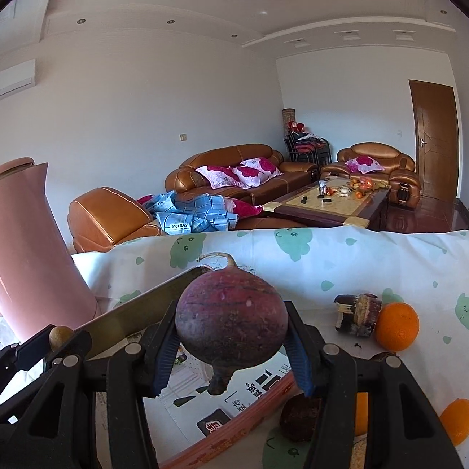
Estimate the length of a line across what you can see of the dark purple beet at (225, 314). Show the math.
True span ≈ 4.6 cm
Edges: (183, 345), (268, 283)
Apparent span = √((268 − 183)² + (345 − 283)²) = 105 px
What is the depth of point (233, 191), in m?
2.049
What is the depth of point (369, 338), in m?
0.171
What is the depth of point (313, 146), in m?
3.256
